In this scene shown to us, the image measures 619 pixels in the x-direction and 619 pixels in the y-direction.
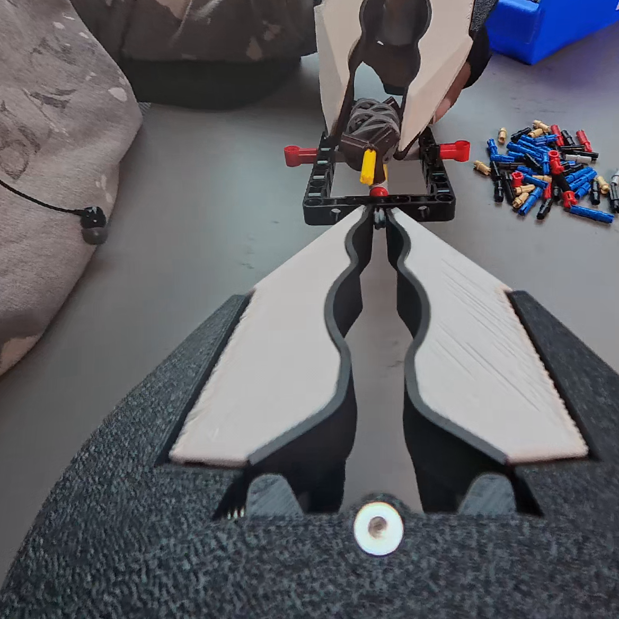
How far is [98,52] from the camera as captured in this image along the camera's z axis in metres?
0.292

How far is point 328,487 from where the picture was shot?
0.181 m

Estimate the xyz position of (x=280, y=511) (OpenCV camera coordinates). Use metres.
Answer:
(-0.003, 0.026, 0.062)

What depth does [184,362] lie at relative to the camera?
86mm

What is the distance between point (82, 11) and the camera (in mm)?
307

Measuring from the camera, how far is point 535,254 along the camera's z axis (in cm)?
21.7

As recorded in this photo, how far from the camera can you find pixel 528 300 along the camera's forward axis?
0.288 ft

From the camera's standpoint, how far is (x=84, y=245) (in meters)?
0.267

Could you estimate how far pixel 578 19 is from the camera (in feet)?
0.977

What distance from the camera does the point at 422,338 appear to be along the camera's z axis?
0.282 feet
